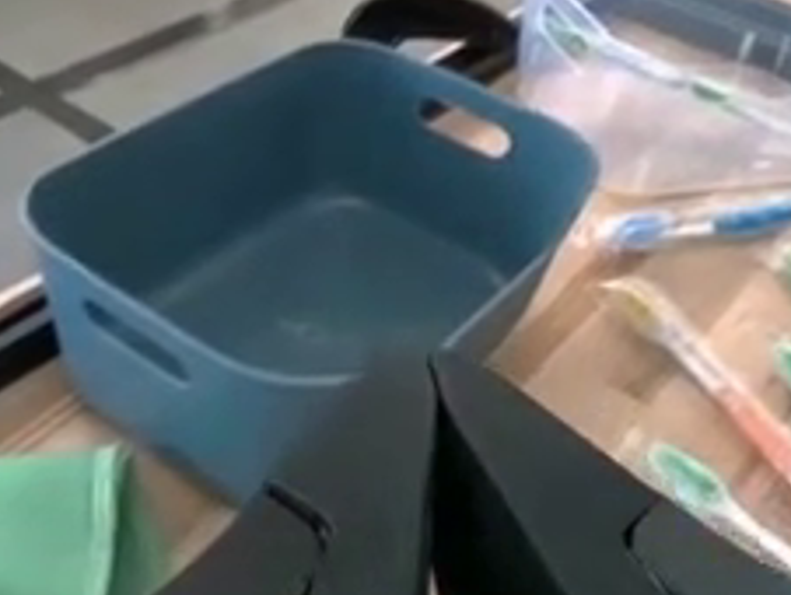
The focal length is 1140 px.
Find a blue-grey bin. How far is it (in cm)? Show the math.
Location: (285, 232)
Edges: (71, 381), (521, 109)
Size in the image = sqrt((521 - 71)^2 + (381 - 109)^2) = 526 px
Actual size: about 21.7 cm
Depth = focal length * actual size / size in the image = 1140 * 21.7 / 526 = 47.0 cm
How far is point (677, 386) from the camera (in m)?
0.463
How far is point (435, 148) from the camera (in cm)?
50.5
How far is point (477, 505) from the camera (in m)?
0.079
